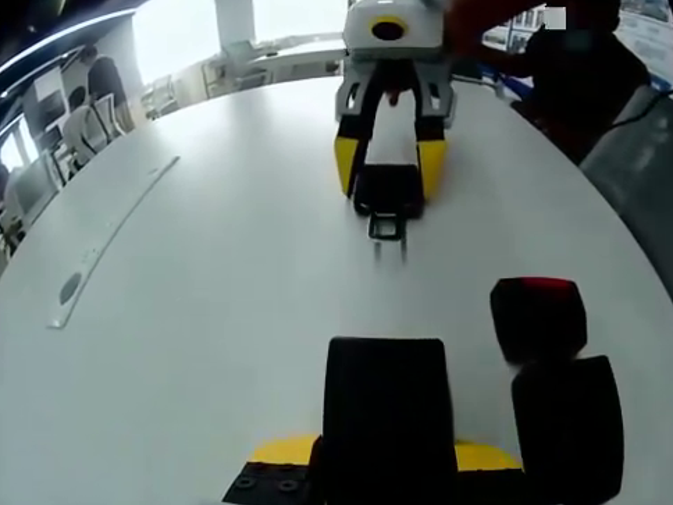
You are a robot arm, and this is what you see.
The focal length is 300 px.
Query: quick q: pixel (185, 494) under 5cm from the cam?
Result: no
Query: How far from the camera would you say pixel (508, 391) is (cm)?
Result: Pixel (508, 391) lies at roughly 12.0cm from the camera.
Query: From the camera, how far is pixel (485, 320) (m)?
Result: In this image, the depth of pixel (485, 320) is roughly 0.152m.
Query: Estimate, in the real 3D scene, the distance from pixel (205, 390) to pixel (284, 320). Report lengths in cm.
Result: Pixel (284, 320) lies at a distance from pixel (205, 390) of about 6.3cm.
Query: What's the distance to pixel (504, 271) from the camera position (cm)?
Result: Relative to the camera, pixel (504, 271) sits at a depth of 17.6cm.
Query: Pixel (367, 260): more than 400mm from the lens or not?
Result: no
